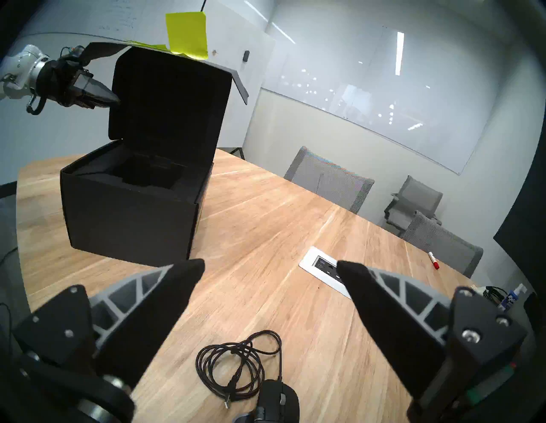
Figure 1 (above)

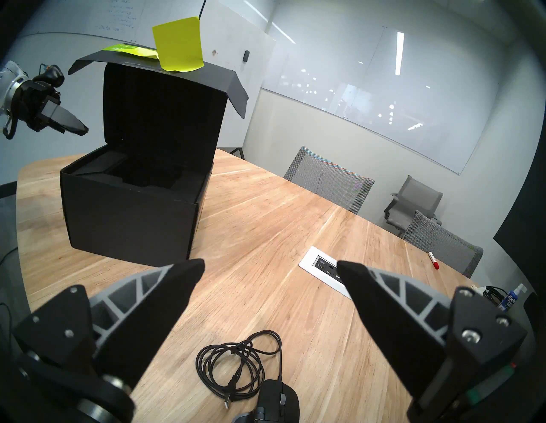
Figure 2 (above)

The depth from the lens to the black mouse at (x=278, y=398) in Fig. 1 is 220 millimeters.
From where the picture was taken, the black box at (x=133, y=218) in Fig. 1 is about 311 millimeters away.
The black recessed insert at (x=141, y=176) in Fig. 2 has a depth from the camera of 438 millimeters.
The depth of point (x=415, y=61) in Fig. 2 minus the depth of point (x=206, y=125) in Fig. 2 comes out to 1466 millimeters.
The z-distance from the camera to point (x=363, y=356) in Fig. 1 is 344 millimeters.
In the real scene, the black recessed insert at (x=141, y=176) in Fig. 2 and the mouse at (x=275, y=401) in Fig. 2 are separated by 476 millimeters, point to point.
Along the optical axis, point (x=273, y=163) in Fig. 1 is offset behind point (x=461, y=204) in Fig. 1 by 994 millimeters.
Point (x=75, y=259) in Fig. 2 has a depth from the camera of 307 millimeters.
